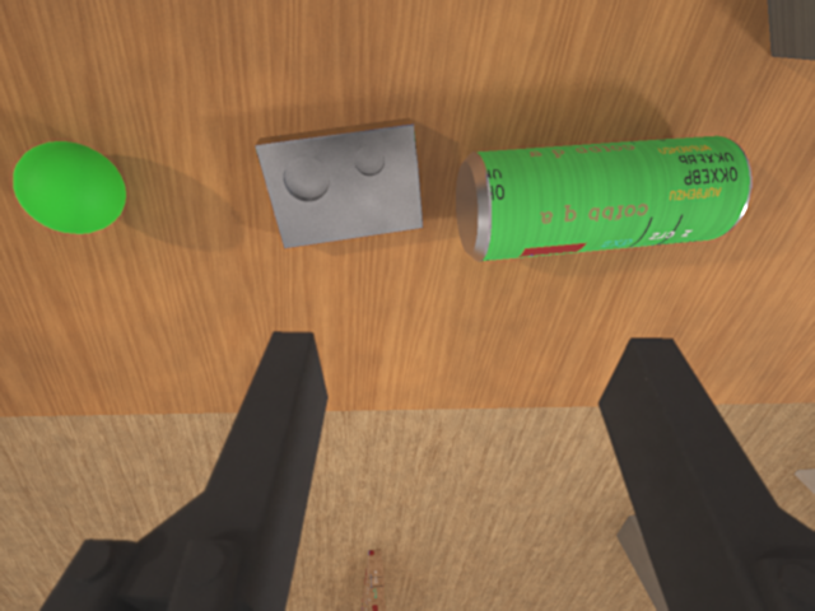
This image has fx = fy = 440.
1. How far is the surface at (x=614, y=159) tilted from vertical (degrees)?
28°.
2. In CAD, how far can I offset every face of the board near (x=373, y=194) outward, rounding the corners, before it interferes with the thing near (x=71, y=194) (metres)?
0.062m.
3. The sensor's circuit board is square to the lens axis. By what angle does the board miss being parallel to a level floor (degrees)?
34°.
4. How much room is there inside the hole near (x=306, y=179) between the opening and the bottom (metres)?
0.006m.
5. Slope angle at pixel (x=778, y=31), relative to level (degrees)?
90°.
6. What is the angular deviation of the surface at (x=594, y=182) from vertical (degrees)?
53°.
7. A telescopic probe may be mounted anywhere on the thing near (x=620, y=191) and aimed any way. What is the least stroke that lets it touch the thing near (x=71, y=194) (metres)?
0.159m.
